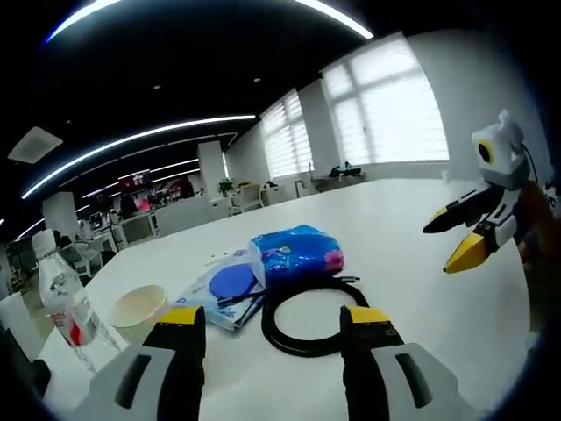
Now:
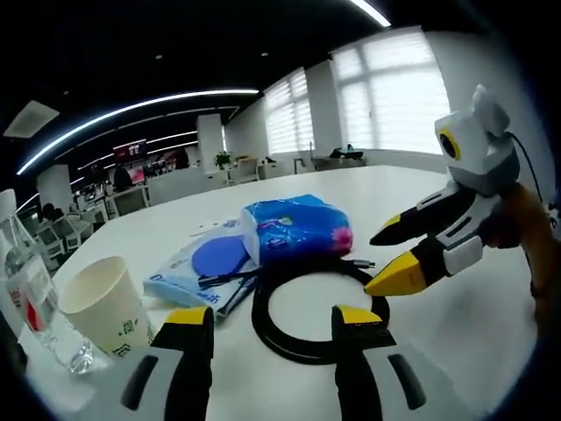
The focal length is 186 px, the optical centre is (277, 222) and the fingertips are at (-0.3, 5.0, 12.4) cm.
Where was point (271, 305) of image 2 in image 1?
[277, 317]
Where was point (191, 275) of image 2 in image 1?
[210, 298]
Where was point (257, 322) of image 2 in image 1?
[266, 330]
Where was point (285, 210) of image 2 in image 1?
[284, 240]
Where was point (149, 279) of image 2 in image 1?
[175, 302]
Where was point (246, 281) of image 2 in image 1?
[256, 300]
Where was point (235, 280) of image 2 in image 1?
[246, 299]
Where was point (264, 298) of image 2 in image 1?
[271, 312]
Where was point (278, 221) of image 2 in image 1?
[278, 250]
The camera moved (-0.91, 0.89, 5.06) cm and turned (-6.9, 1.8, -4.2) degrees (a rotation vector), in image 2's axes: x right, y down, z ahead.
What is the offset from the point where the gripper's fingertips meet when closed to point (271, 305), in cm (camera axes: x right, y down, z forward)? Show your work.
Same point in image 1: (277, 317)
Lens distortion: too large to triangulate
Estimated depth ~ 16.8 cm
Right of the camera ~ -0.6 cm
Down from the camera ~ 8.1 cm
From the fingertips = (right, down, depth) - fingertips = (-0.6, 8.1, 16.8) - (-0.3, 5.0, 12.4) = (-0.3, 3.1, 4.4) cm
Between the fingers? no
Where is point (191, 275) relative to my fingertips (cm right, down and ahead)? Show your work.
Same point in image 1: (210, 298)
Lens distortion: significant, but it mostly cancels in the depth
Without the rotation = (210, 298) rotated by (6.9, -1.8, 4.2) degrees = (202, 269)
Parallax in x = 202 - 191 = 11 px
Pixels from centre = 202 - 277 = -75 px
Depth = (focal length * move right - pixels from centre * move ahead) / parallax = (186 * (-0.91) - (-75) * 5.06) / 11 = (-169.26 - (-379.5)) / 11 = 210.24 / 11 = 19.1 cm
Right of the camera ~ -9.9 cm
Down from the camera ~ 6.1 cm
From the fingertips = (right, down, depth) - fingertips = (-9.9, 6.1, 19.1) - (-0.3, 5.0, 12.4) = (-9.6, 1.1, 6.7) cm
Between the fingers? no
